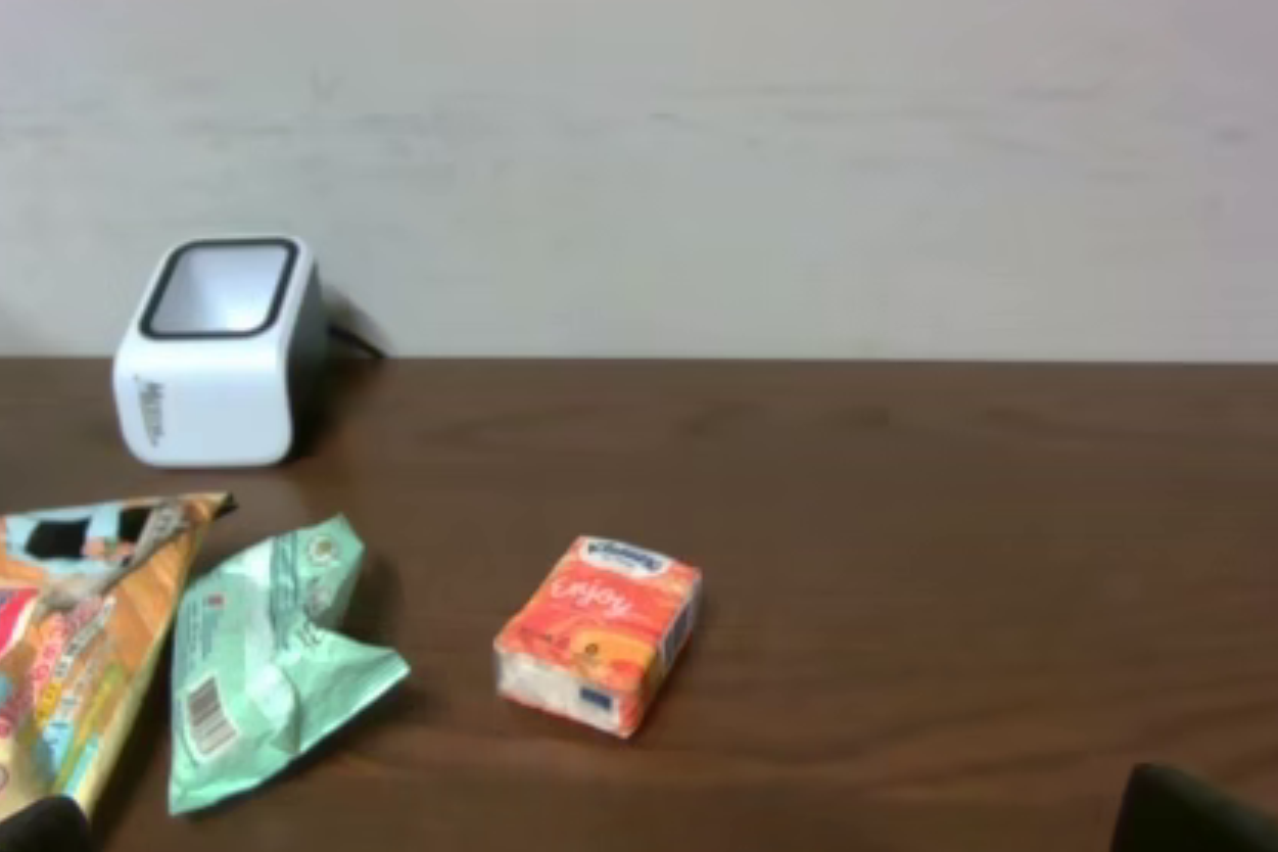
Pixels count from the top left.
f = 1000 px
Input: If something struck the barcode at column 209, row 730 on its left as seen in the photo, would the barcode move toward the middle or the edge of the frame? Format: JSON
Output: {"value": "the middle"}
Input: Which side edge, left or right, would the barcode leave the frame through if it took the shortest horizontal path out? Format: JSON
Output: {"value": "left"}
